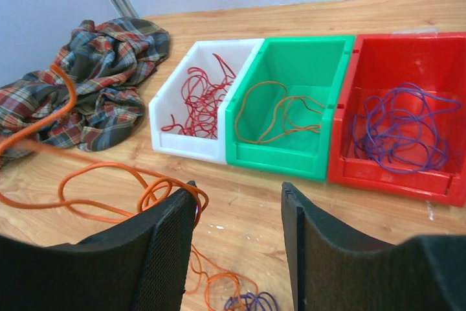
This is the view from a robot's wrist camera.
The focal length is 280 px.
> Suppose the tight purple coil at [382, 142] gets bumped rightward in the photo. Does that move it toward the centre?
no
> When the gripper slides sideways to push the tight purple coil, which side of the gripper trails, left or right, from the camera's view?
left
